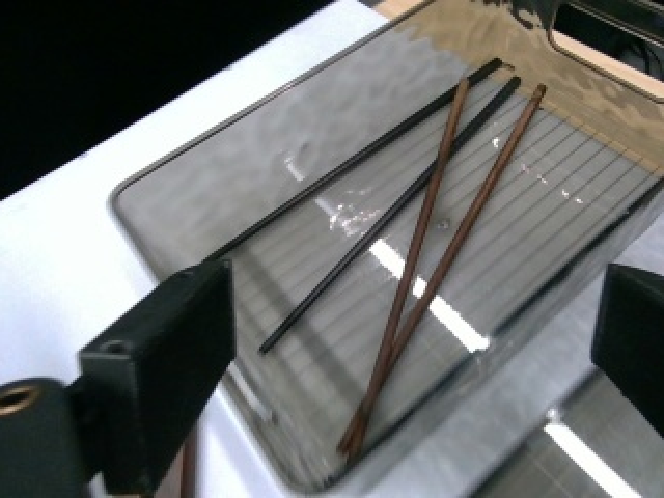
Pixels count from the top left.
> I want the one farther from the camera, the spot at <25, 135> or the spot at <420, 285>.
The spot at <25, 135>
> Estimate the real-world distance between the spot at <25, 135> and the spot at <270, 152>. A rough figure will do.
225 mm
> Tell me which of the spot at <194, 461> and the spot at <270, 152> is more distant from the lens.
The spot at <270, 152>
> Distance of the spot at <113, 445> from the lens? A rough figure will do.
67 mm
